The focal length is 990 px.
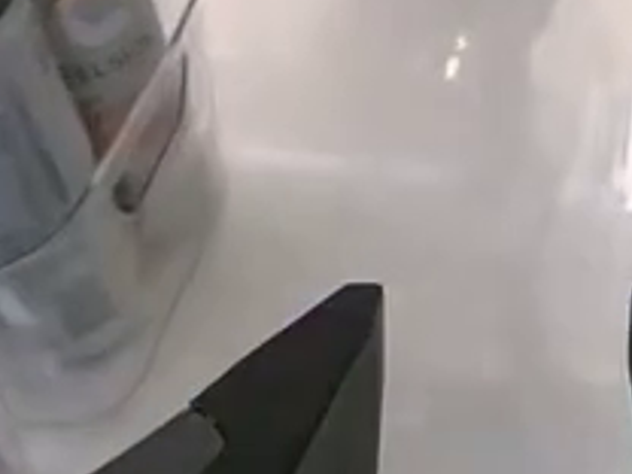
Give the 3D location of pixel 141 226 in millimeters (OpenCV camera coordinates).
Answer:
(-65, -5, 385)

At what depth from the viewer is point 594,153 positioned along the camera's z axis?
0.444 m

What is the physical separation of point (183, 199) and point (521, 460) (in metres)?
0.170

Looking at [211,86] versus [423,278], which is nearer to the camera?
[423,278]

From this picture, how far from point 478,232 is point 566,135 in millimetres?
73

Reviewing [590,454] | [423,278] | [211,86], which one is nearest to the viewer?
[590,454]

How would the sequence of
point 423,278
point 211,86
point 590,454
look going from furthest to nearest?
point 211,86, point 423,278, point 590,454

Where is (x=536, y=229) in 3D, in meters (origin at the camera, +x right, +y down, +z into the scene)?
(0.096, -0.003, 0.422)

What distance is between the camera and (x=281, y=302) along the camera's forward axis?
418 millimetres

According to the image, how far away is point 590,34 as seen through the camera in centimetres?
49.9

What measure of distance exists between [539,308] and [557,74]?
0.475ft

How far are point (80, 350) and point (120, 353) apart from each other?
0.072 ft

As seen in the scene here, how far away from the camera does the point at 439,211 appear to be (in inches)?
17.20

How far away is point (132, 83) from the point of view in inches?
14.34

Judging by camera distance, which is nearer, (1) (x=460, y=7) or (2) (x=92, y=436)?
(2) (x=92, y=436)

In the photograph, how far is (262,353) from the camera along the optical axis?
87 millimetres

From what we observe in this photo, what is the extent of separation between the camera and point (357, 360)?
8.5cm

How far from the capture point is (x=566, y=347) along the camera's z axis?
38.2 centimetres

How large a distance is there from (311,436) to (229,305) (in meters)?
0.354

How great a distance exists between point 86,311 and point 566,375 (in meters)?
0.180

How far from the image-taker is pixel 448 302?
0.404m

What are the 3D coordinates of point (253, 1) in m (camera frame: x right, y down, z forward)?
(-0.034, -0.134, 0.559)

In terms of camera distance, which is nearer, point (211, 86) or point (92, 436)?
point (92, 436)
